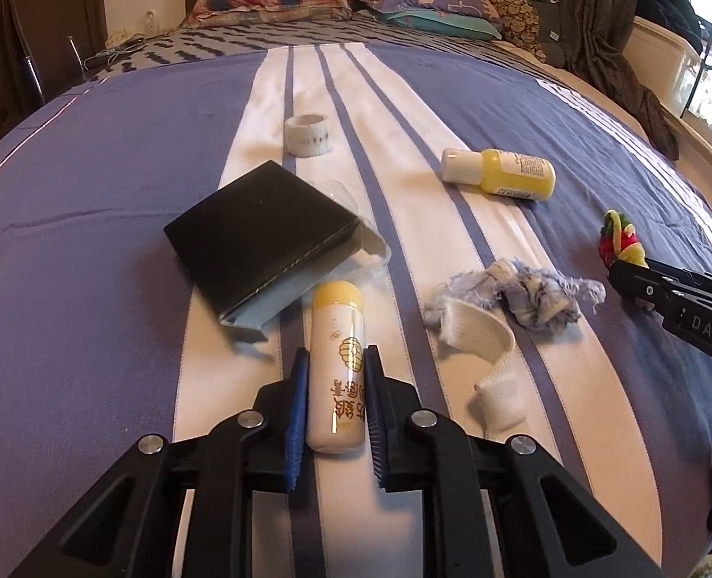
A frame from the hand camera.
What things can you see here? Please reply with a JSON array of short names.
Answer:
["black gripper", "white tube with yellow cap", "black box", "small bottle of yellow liquid", "white roll", "crumpled bluish-grey fabric", "white strap", "red, yellow and green object", "second black gripper", "striped bed cover", "pillows"]
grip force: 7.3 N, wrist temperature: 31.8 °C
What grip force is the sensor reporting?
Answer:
The grip force is 7.3 N.
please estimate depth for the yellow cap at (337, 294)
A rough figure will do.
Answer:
~13 cm.
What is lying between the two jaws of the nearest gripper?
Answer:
A white tube with a yellow cap is between the jaws.
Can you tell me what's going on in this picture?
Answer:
A black gripper is positioned around a small white tube with a yellow cap on a bed with a blue and white striped cover, with a black box, a yellow bottle and a few other small items nearby.
